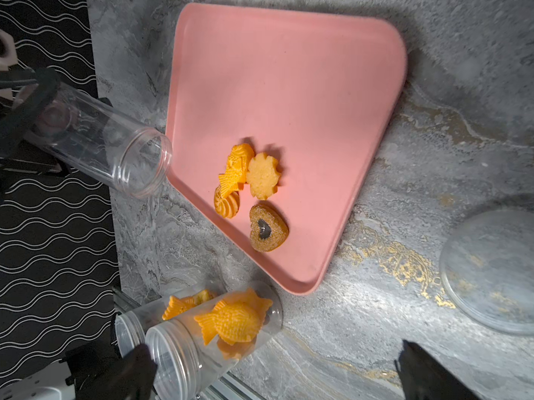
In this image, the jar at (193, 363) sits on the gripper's left.
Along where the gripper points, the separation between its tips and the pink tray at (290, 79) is 20.0 centimeters.
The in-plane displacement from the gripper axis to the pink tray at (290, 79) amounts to 0.9 centimeters right and 8.8 centimeters up.
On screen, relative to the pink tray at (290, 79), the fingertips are lower.
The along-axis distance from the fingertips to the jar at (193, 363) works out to 6.7 centimeters.
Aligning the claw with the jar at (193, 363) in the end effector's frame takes 6.9 centimeters left and 9.9 centimeters down.
